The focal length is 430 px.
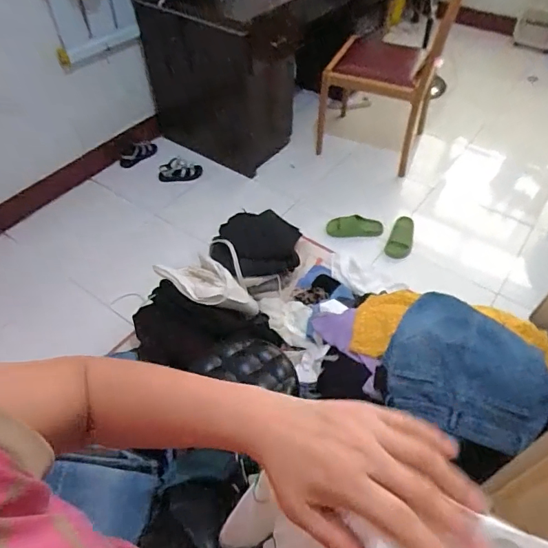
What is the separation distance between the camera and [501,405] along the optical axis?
41.89 inches

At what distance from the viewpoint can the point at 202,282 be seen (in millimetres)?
1513

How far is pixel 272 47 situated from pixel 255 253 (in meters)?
1.01

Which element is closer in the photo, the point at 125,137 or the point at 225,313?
the point at 225,313

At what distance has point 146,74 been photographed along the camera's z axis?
2.15 metres

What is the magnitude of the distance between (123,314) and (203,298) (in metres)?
0.50

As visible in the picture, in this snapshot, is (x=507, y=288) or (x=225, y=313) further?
(x=507, y=288)

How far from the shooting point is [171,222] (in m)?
2.02

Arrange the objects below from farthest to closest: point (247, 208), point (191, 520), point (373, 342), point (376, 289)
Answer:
point (247, 208)
point (376, 289)
point (373, 342)
point (191, 520)

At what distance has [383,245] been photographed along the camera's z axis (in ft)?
6.14

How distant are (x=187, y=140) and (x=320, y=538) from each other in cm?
245.7

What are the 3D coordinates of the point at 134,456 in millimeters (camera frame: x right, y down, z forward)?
(-371, 487, 1151)

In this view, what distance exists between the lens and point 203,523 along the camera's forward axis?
108.8cm

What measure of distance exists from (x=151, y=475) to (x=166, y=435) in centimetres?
89.8

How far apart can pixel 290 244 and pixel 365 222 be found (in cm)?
39.5

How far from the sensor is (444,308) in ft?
3.88

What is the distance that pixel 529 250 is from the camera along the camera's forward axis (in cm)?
236.3

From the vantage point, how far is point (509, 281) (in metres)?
2.45

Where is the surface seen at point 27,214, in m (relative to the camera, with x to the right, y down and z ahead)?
(-1.171, -0.282, 2.087)

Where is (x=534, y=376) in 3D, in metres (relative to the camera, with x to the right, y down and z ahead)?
(0.629, 0.249, 1.037)

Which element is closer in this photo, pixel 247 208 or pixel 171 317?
pixel 171 317

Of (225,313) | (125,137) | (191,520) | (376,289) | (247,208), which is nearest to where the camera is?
(191,520)

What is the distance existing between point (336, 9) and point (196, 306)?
5.745 feet
